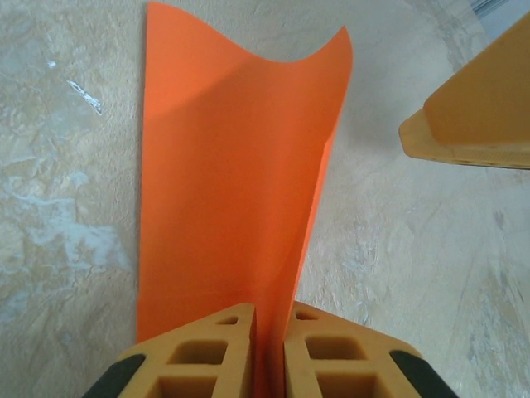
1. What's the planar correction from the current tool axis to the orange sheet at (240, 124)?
9 mm to the left, then 42 mm up
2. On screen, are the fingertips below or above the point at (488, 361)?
Above
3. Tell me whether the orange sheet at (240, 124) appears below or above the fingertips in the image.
Above
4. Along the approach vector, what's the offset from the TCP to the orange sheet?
Approximately 56 mm
